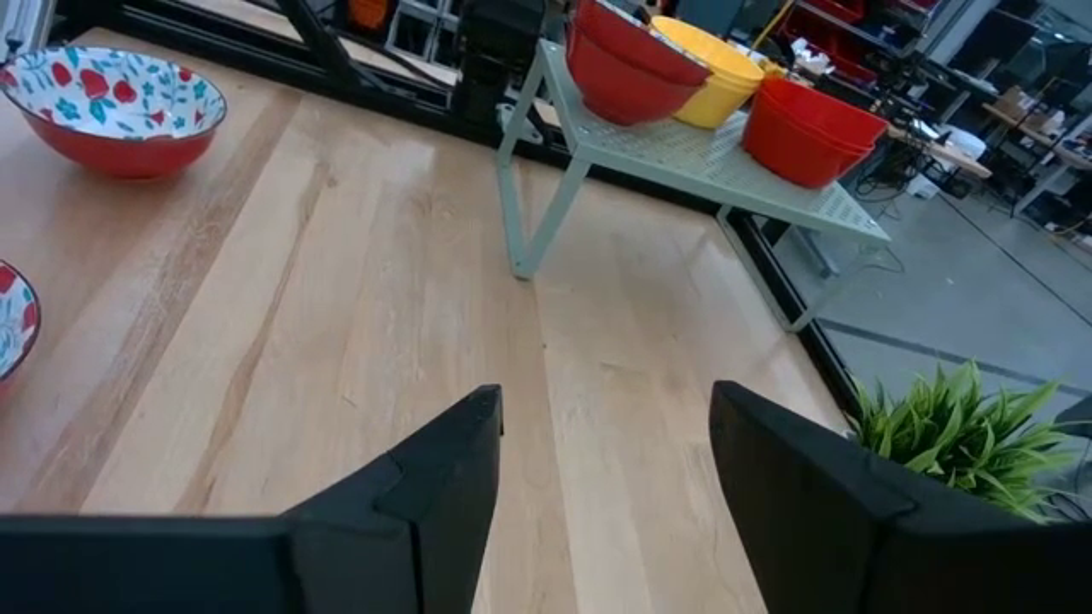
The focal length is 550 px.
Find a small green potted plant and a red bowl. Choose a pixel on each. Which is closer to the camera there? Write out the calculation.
Small green potted plant: pixel (952, 432), depth ≈ 30.9 cm
Red bowl: pixel (632, 96), depth ≈ 41.0 cm
Depths: 30.9 < 41.0
Closer to the camera: small green potted plant
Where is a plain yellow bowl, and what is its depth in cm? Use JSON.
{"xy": [722, 94], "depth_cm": 49.6}
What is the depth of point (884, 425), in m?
0.34
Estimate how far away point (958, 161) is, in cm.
248.7
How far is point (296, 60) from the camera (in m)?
0.56
